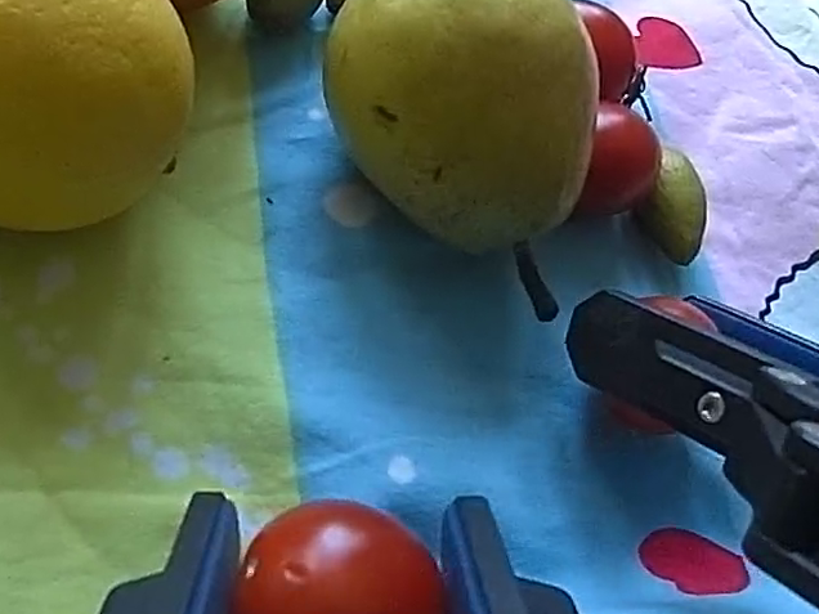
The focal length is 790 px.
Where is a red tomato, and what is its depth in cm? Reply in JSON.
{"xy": [339, 603], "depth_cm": 9.9}
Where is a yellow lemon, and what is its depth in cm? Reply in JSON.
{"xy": [32, 72], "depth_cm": 10.4}
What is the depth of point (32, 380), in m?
0.125
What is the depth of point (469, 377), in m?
0.154
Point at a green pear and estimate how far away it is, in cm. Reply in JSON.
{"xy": [457, 90], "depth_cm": 13.0}
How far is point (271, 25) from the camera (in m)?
0.168
